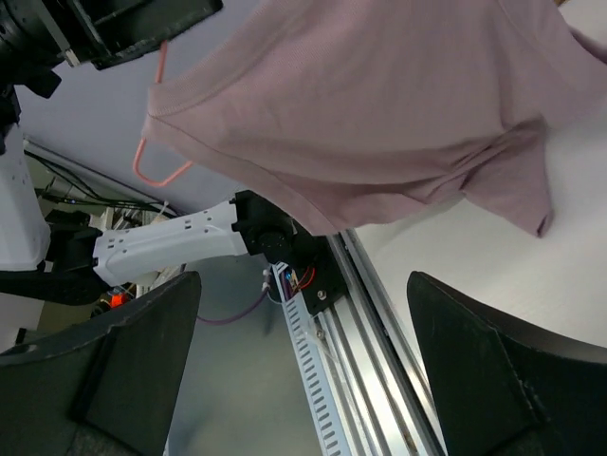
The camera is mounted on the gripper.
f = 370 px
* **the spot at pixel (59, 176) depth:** 71.0 centimetres
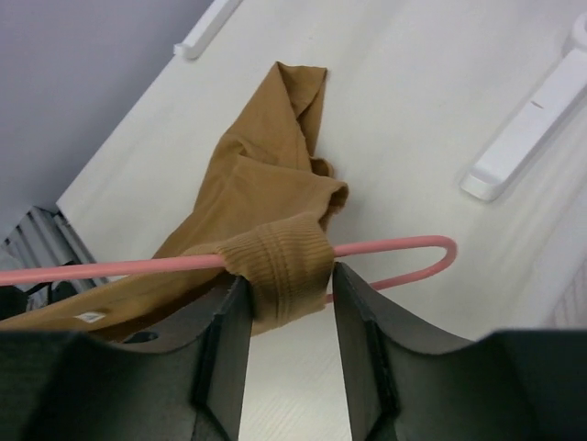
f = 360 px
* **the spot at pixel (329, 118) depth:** 42.0 centimetres
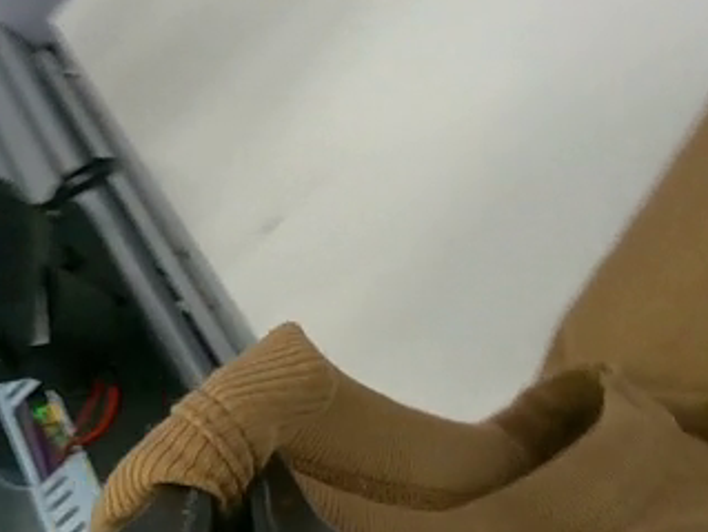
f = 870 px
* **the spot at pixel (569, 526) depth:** 24.0 centimetres
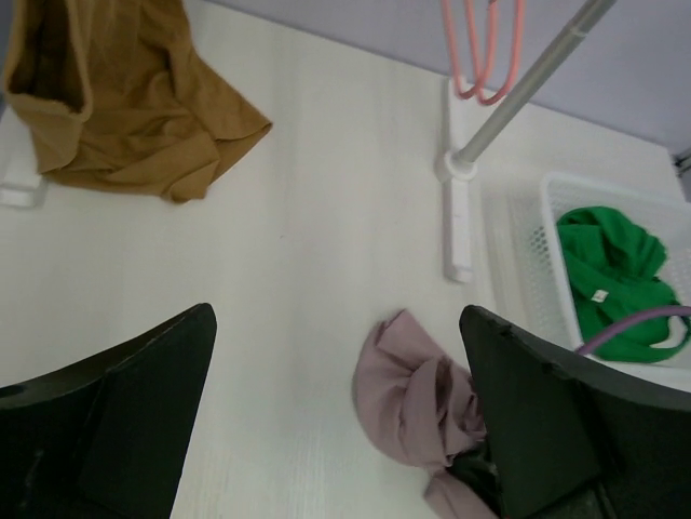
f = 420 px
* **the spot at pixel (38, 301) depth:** 39.4 centimetres
